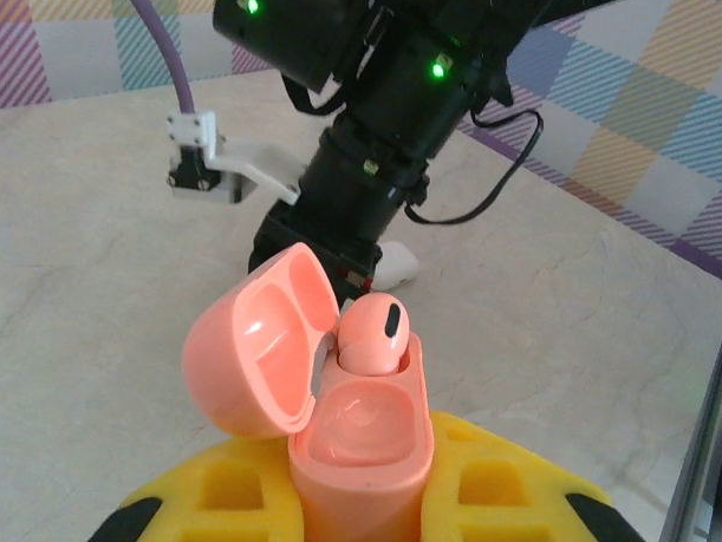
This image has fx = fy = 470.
### Looking at this photo, is pixel (240, 24) farther from the camera than the glossy salmon-pink case @ (358, 451)? Write 1 for yes and 0 for no.
1

### At what distance from the camera does pixel (541, 167) appear? Reply in plain English.
Roughly 74.2 centimeters from the viewpoint.

### quick check: pixel (106, 507) or pixel (226, 253) closer to cam? Reply in plain English.
It looks like pixel (106, 507) is nearer.

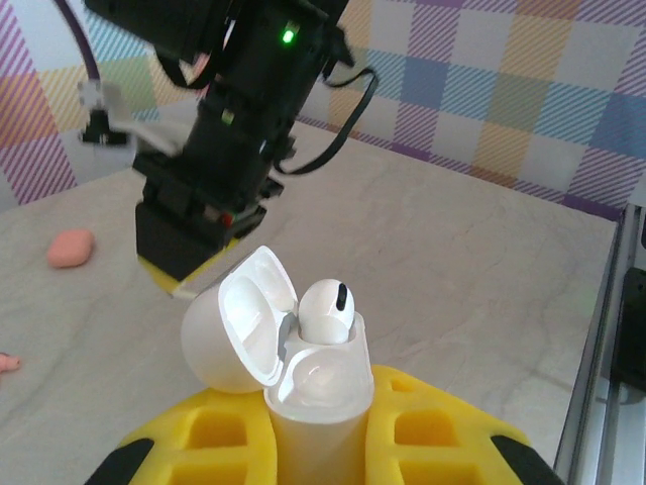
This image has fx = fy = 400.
### Looking at this photo, is the counter @ (454, 272) farther from the camera than the open white charging case @ (312, 389)? Write 1 for yes and 0 for no.
1

### At what distance from the camera does pixel (488, 147) appear? Reply in plain English.
Roughly 75.2 centimeters from the viewpoint.

### quick check: pixel (441, 308) or pixel (368, 22) closer to cam? Reply in plain English.
It looks like pixel (441, 308) is nearer.

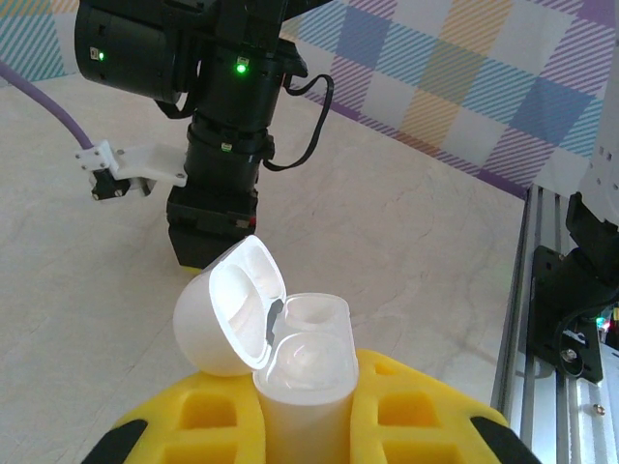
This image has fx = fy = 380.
### Looking at this photo, is pixel (177, 66) farther from the camera than the white charging case @ (308, 362)? Write 1 for yes and 0 for no.
1

### At what distance from the camera does pixel (428, 250) appear? Reply in plain English.
Roughly 46.7 centimeters from the viewpoint.

### quick check: pixel (543, 214) or pixel (298, 448) closer to cam? Reply in plain English.
It looks like pixel (298, 448) is nearer.

